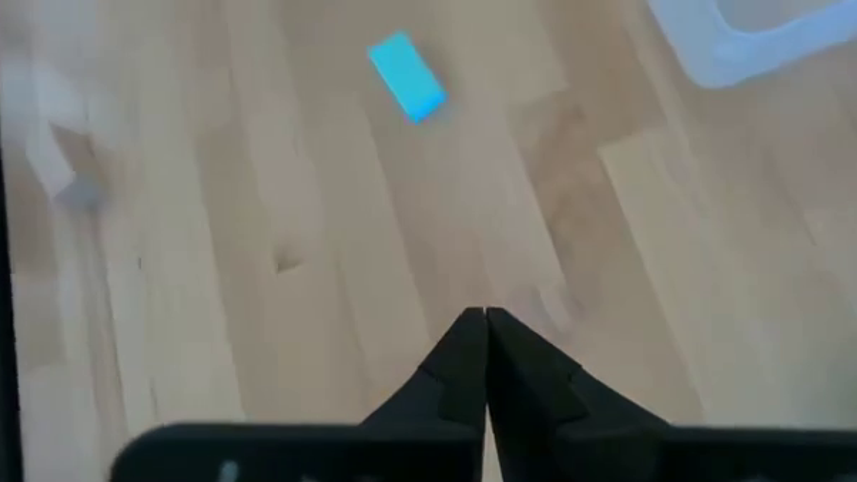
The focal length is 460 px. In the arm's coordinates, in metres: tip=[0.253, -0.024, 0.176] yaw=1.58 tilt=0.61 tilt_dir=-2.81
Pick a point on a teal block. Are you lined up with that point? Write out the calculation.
Teal block: at (407, 74)
Where the gripper would land if lowered straight down: (514, 351)
Gap right in the picture: about -0.066 m
Gap up in the picture: about 0.187 m
Picture right, in the arm's axes = (cos(yaw), sin(yaw)) = (cos(1.58), sin(1.58)) = (-0.009, 1.000)
Picture up, in the arm's axes = (-sin(yaw), cos(yaw)) = (-1.000, -0.009)
Move = gap right * picture right + gap up * picture up = -0.066 * (-0.009, 1.000) + 0.187 * (-1.000, -0.009) = (-0.186, -0.068) m
New position = tip + move = (0.253, -0.024) + (-0.186, -0.068) = (0.067, -0.092) m
Distance to move = sqrt((-0.186)^2 + (-0.068)^2) = 0.198 m
Lined up (within 0.02 m)? 0.198 >= 0.02, so no
